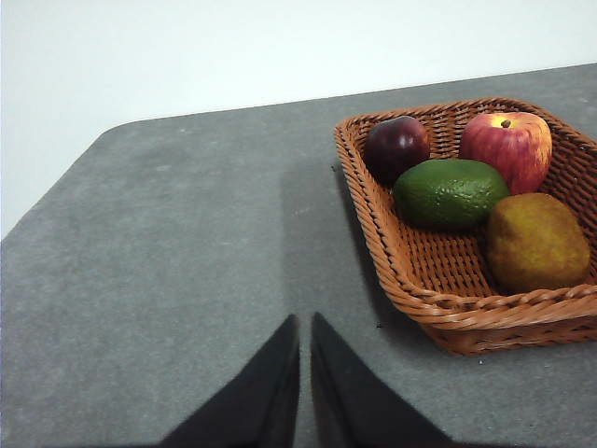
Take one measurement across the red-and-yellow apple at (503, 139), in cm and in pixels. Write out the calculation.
True size ≈ 7.0 cm
Opposite edges: (474, 118), (547, 171)
Size in pixels = √((547 - 474)² + (171 - 118)²) = 90 px
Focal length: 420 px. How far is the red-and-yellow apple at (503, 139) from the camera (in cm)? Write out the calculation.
Depth = focal length × true size / size in pixels = 420 × 7.0 / 90 = 32.7 cm
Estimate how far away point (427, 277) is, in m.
0.299
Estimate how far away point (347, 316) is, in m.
0.286
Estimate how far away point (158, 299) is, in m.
0.322
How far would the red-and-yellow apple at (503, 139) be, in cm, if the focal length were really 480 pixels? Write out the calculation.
Depth = focal length × true size / size in pixels = 480 × 7.0 / 90 = 37.3 cm
